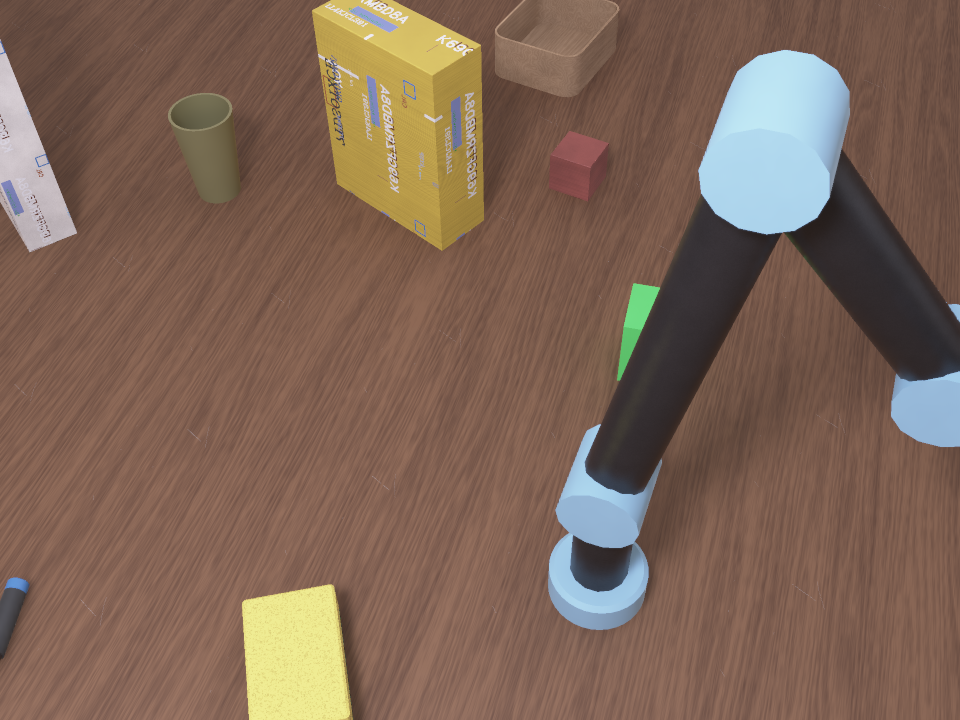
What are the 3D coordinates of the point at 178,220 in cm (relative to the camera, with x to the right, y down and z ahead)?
(-33.1, -15.3, 118.8)

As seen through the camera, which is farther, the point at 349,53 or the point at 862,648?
the point at 349,53

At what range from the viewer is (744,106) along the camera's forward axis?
0.498m

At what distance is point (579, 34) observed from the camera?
1.412 m

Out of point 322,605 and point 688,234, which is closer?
point 688,234

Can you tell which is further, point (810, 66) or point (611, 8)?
point (611, 8)

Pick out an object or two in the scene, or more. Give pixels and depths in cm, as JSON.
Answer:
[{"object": "box", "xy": [404, 115], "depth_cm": 105.3}, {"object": "bin", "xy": [558, 36], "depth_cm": 141.0}]

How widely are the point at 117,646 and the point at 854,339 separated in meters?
0.727

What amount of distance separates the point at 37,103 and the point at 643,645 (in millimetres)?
992

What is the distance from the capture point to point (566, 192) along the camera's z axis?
1205 millimetres

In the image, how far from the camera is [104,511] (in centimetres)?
94.0

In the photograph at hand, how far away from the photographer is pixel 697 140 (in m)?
1.267

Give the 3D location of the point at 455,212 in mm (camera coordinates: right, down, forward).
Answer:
(-26, -154, 1130)

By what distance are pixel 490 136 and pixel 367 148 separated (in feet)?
0.650

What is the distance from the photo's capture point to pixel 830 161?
1.597 feet

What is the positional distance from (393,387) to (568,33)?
2.061ft

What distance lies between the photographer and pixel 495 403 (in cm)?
101.2

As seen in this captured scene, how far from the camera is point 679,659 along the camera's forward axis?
2.760 feet
